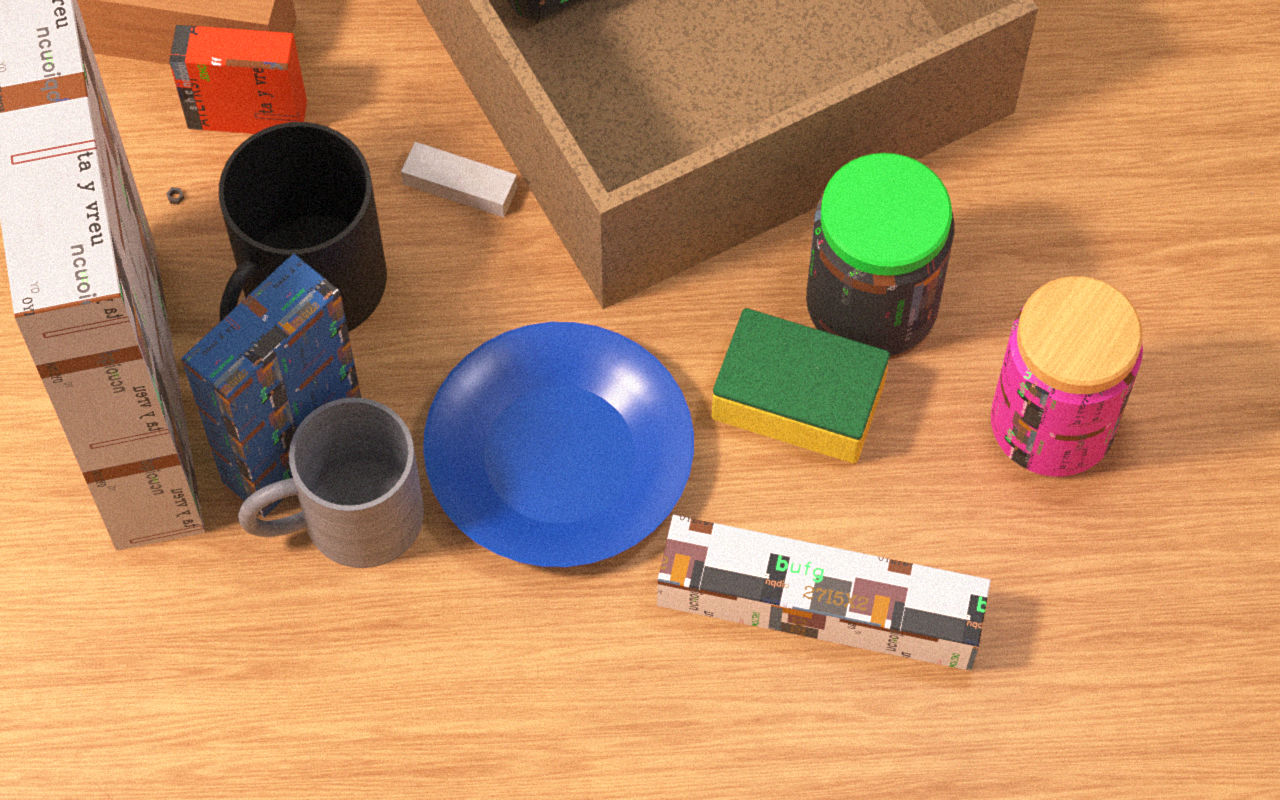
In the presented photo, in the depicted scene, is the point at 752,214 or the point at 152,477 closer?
the point at 152,477

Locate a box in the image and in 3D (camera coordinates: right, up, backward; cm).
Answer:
(90,277), at (-27.6, 6.2, -140.6)

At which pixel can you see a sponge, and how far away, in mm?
[799,385], 1670 mm

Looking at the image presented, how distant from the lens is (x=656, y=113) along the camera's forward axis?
179.7cm

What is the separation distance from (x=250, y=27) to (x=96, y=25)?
0.107 meters

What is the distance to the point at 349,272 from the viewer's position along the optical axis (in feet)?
5.486

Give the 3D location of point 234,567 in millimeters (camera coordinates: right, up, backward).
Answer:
(-241, -99, -1663)

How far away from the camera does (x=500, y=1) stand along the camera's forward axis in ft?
6.019

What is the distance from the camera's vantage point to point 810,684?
1.631 m

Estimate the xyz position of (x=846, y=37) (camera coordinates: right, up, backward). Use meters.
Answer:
(0.134, 0.236, -1.822)

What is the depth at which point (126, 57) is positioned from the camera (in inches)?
71.58

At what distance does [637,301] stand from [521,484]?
0.144 m

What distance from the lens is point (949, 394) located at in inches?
67.43

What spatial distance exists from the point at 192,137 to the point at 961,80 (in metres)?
0.490

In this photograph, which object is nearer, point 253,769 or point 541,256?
point 253,769

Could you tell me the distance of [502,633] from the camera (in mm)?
1645

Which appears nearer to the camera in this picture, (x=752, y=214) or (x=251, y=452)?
(x=251, y=452)

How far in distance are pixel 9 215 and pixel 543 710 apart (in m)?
0.431

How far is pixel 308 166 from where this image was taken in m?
1.709
